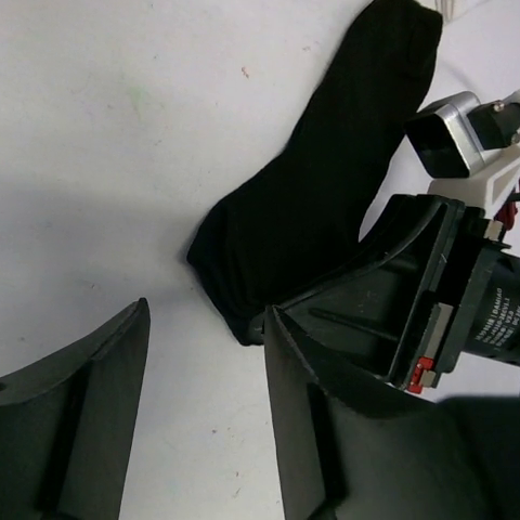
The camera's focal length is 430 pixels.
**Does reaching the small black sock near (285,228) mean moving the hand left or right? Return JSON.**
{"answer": "right"}

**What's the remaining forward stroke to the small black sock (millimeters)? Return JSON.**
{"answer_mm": 92}

